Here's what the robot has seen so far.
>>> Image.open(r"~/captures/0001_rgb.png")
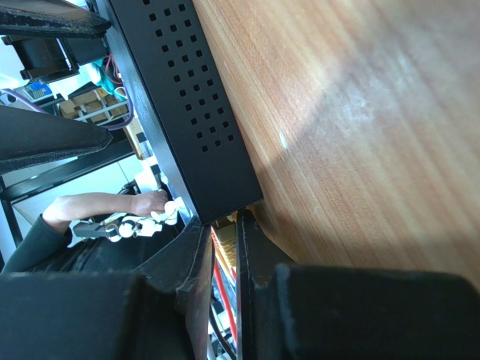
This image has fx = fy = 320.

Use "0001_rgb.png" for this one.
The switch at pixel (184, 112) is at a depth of 11 cm.
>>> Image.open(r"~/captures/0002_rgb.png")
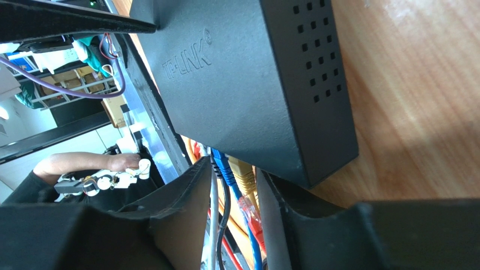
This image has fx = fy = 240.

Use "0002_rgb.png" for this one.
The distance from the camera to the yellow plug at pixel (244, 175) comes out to 14 cm.
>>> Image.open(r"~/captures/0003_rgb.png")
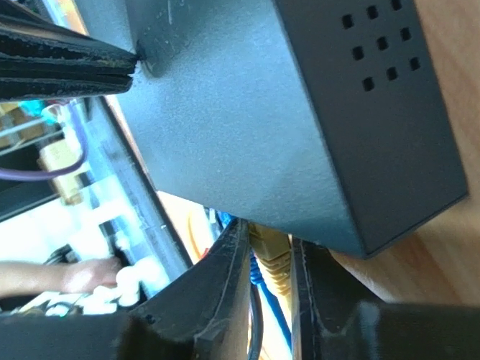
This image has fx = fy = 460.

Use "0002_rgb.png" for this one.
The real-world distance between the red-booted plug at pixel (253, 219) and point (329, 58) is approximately 10 cm.
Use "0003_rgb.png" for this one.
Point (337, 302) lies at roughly 8 cm from the camera.
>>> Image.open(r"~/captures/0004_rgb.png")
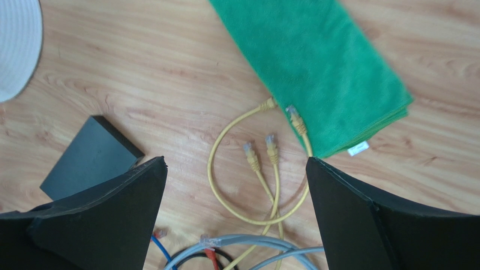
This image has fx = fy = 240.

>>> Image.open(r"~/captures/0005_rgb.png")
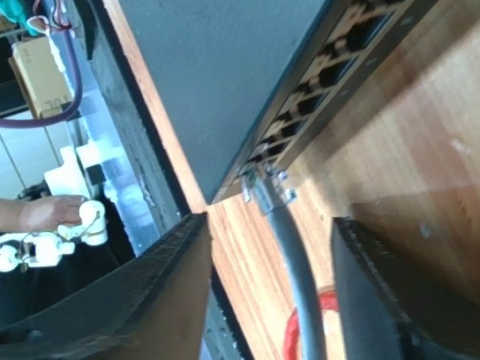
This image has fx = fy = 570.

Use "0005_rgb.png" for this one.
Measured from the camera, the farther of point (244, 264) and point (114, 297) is point (244, 264).
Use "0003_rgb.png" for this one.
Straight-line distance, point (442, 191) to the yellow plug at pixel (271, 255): 6 cm.
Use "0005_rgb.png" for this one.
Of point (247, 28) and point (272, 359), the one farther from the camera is point (272, 359).
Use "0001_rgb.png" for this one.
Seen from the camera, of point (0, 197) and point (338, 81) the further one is point (0, 197).
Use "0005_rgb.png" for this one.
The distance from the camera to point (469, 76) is 9 cm.
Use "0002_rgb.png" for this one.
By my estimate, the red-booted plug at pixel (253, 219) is 14 cm from the camera.
